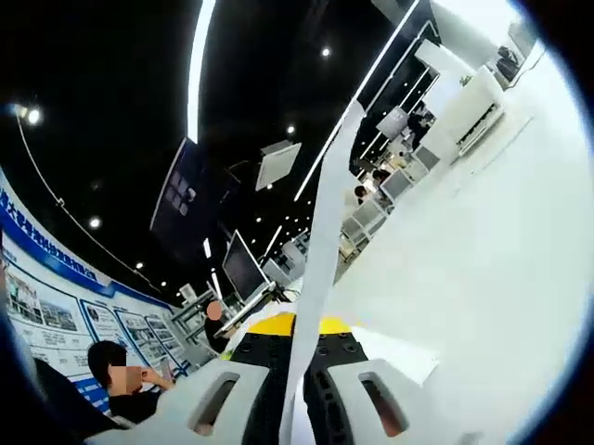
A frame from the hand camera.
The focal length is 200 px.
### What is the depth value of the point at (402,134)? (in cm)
approx. 261.7 cm

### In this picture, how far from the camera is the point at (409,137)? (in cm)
approx. 253.7 cm

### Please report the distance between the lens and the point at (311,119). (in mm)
approx. 3392 mm

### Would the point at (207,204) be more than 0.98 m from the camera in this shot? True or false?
false

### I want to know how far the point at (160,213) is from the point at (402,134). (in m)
approx. 3.325 m

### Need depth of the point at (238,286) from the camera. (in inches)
approx. 34.2 in

